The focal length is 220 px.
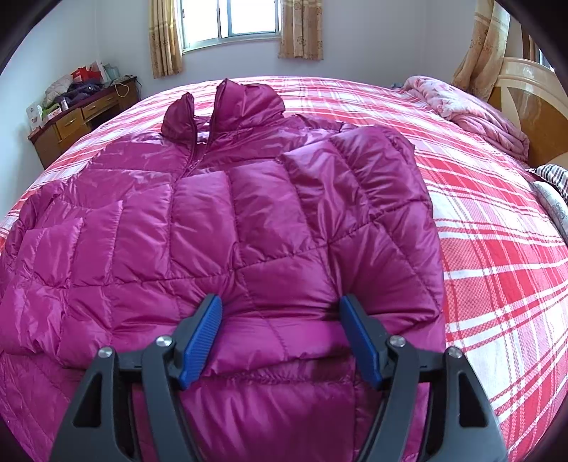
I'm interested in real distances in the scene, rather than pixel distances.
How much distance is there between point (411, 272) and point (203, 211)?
0.125 m

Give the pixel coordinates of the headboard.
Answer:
(525,107)

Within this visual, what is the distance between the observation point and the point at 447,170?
226 millimetres

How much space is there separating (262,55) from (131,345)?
2051 mm

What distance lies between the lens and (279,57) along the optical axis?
132.6 cm

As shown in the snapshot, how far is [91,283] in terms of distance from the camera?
101 mm

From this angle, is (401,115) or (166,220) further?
(401,115)

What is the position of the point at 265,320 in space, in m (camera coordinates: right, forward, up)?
(-0.006, 0.101, -0.038)

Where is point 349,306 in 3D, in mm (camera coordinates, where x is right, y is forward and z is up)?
(34, 96, -30)

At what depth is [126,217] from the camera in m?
0.128

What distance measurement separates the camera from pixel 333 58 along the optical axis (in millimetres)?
1272

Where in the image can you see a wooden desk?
[71,121]

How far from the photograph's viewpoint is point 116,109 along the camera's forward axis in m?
1.350

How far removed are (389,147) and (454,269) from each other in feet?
0.355

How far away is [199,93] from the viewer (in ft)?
1.966

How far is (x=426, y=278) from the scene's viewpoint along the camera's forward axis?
96 millimetres

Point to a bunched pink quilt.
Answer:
[472, 114]

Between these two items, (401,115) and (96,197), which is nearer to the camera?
(96,197)

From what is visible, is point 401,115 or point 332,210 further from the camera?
point 401,115
